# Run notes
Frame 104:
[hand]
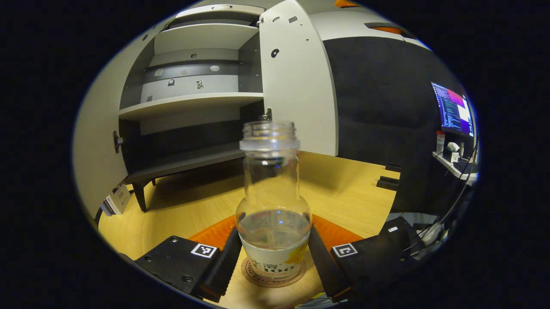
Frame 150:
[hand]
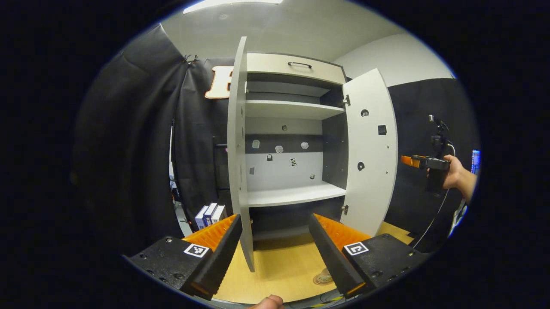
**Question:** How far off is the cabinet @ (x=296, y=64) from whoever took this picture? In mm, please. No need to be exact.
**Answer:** 487

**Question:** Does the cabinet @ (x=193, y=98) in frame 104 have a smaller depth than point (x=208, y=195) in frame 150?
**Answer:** yes

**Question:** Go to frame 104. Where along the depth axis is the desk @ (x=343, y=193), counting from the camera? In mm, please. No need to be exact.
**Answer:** 351

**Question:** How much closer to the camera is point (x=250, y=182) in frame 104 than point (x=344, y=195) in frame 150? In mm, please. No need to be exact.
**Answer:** 482

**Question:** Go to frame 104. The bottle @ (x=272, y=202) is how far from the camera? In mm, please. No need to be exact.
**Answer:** 89

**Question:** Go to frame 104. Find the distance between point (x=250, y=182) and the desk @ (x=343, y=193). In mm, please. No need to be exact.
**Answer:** 355

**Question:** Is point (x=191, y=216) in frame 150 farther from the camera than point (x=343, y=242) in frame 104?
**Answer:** yes

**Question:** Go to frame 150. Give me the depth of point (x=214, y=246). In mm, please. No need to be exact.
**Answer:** 76

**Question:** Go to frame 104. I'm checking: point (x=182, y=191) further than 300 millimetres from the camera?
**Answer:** yes

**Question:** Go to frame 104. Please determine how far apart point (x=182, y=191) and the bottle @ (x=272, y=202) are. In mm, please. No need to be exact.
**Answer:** 488

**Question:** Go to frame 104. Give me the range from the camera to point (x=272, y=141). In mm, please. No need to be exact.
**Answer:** 81

